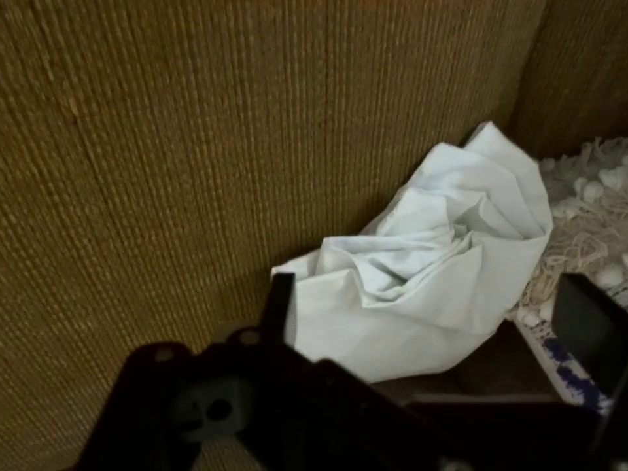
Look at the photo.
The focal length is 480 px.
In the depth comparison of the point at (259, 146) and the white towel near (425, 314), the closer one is the point at (259, 146).
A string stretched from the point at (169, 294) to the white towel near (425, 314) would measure 171 mm.
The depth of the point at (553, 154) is 362 mm.
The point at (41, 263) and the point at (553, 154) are 349 mm apart.
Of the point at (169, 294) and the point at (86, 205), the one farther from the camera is the point at (169, 294).
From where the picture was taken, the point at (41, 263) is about 249 mm away.
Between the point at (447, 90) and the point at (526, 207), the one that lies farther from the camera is the point at (526, 207).
